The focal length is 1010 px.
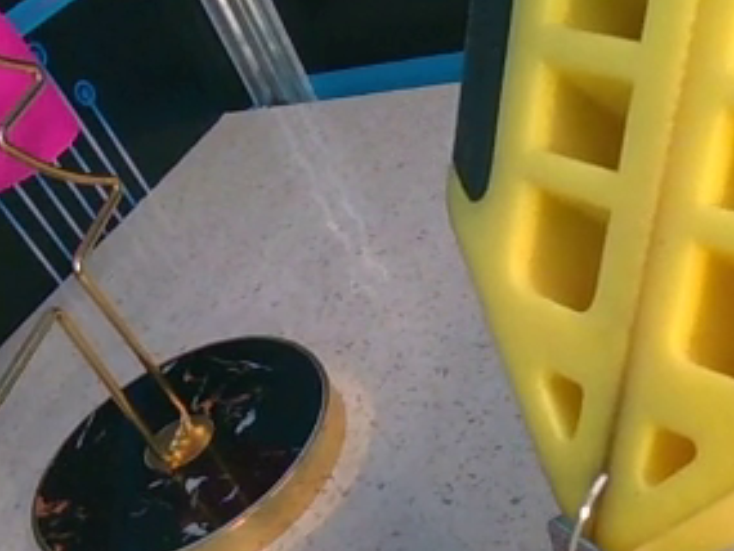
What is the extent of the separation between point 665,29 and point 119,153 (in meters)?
0.751

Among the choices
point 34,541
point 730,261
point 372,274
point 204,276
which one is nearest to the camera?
point 730,261

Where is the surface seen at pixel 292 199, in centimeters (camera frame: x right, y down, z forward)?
(-4.8, -5.0, 71.1)

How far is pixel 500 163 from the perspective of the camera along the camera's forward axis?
0.095 m

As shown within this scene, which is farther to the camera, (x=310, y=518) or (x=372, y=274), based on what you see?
(x=372, y=274)

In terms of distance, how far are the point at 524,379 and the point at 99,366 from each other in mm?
383

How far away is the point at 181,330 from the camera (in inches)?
24.60

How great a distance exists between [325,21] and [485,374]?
19.16 inches

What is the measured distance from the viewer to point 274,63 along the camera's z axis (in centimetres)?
89.6

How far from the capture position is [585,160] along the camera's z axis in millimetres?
94

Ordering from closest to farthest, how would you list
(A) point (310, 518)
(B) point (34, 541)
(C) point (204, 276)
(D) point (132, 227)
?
(A) point (310, 518) → (B) point (34, 541) → (C) point (204, 276) → (D) point (132, 227)

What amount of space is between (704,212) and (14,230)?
27.41 inches

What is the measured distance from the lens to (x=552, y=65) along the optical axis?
0.090 meters

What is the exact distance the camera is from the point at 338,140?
0.760 metres

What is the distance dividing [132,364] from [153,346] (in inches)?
0.66

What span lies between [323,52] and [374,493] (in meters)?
0.544

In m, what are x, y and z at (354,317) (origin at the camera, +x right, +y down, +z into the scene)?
(-0.006, 0.024, 0.565)

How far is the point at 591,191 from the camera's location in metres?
0.087

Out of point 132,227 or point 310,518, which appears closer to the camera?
point 310,518

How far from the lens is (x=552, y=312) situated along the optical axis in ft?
0.300

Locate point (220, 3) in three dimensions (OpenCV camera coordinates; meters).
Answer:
(-0.114, -0.217, 0.871)

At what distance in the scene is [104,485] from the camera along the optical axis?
1.614ft
